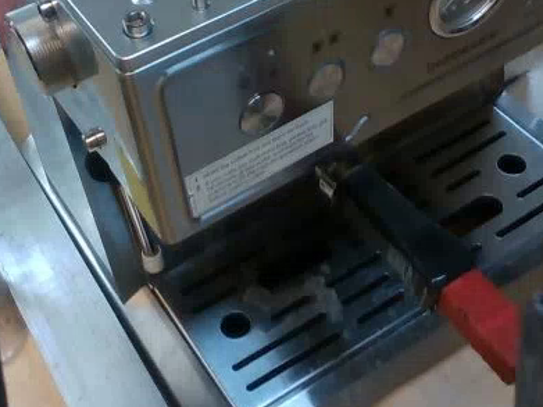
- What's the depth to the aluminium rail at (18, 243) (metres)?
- 0.572 m
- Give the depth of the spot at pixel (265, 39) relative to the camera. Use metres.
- 0.295 m
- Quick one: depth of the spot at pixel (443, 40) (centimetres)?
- 35.8 cm
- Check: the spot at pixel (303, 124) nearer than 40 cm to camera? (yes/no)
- Yes
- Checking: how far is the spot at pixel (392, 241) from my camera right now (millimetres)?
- 380 mm
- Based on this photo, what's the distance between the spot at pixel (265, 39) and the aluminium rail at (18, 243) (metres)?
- 0.337 m
